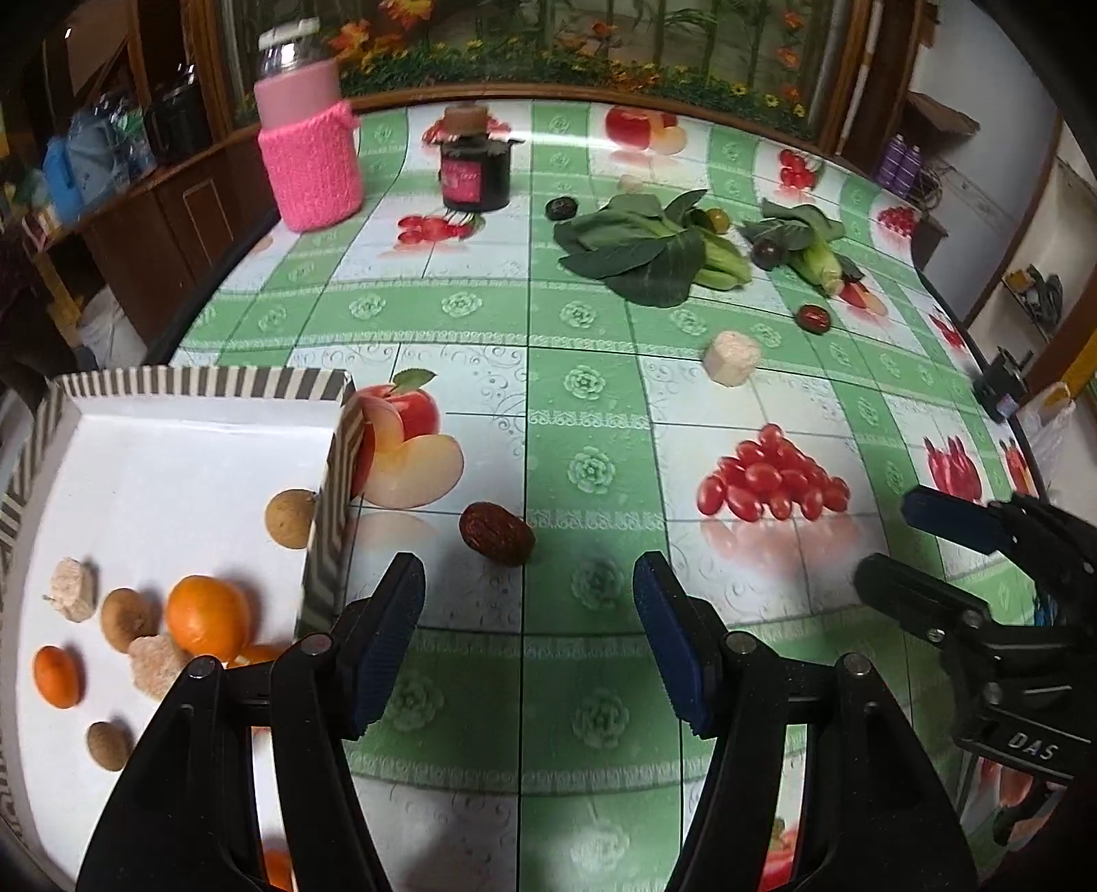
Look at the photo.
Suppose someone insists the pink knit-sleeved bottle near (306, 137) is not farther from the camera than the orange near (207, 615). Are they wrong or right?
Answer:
wrong
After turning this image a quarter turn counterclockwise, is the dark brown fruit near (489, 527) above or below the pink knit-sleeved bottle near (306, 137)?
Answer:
above
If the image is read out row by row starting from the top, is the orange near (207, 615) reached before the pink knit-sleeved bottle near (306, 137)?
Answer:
no
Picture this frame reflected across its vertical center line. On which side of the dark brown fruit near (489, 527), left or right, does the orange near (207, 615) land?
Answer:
right
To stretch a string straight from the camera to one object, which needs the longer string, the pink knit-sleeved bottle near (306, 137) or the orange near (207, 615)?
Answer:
the pink knit-sleeved bottle
